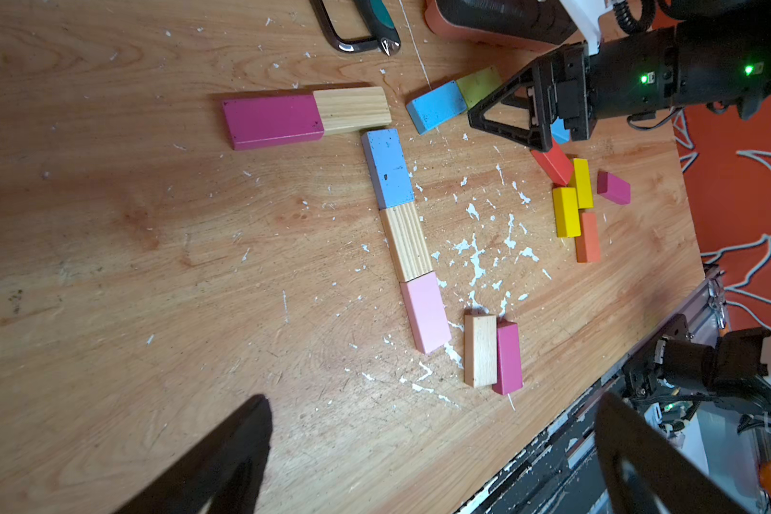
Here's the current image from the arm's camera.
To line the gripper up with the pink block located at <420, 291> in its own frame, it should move 1.1 cm to the left and 8.1 cm down.
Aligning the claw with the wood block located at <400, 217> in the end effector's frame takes 2.7 cm to the left and 2.7 cm down.
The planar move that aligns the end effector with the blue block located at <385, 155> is 4.0 cm to the left and 1.7 cm up.
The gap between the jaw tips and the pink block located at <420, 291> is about 17.9 cm.
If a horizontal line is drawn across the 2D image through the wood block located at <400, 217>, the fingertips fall below it.
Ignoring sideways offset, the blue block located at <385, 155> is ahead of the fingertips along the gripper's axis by 20.2 cm.
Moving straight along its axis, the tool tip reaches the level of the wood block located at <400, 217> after 18.3 cm.
